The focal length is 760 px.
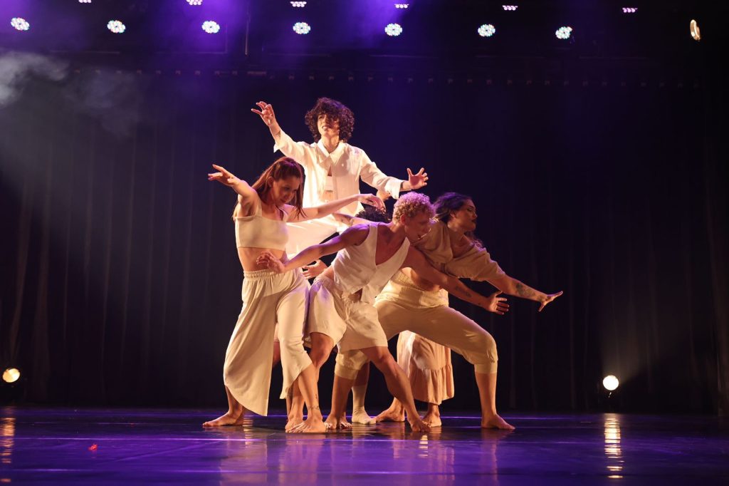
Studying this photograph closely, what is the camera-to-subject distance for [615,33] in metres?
6.47

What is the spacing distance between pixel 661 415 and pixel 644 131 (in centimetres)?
265

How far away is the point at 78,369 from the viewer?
6.64 meters

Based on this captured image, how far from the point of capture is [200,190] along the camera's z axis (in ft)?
22.7

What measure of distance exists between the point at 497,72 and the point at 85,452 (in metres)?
5.01

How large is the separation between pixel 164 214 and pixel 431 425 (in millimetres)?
3731

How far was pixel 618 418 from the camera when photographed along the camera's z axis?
5.27 metres

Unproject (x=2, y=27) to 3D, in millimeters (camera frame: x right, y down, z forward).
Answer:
(-3034, -1805, 6359)

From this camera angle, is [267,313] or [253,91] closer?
[267,313]

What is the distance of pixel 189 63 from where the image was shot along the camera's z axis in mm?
6617

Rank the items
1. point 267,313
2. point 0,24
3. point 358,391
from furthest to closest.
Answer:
1. point 0,24
2. point 358,391
3. point 267,313

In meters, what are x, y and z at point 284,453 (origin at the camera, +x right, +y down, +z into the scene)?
(-0.28, 0.73, 2.62)

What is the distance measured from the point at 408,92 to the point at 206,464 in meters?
5.08

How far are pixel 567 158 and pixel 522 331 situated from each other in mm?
1638

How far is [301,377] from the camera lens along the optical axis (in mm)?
3650

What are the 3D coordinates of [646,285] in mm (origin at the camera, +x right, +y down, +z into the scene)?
(2583, 388, 6941)

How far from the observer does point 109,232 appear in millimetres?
6832

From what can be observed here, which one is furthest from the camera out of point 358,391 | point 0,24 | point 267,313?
point 0,24

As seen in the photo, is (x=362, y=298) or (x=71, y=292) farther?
(x=71, y=292)

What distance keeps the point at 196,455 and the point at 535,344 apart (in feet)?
15.7

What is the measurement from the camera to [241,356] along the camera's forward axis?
3.80 meters

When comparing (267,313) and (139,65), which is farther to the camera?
(139,65)

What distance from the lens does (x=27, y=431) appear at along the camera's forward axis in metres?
3.45
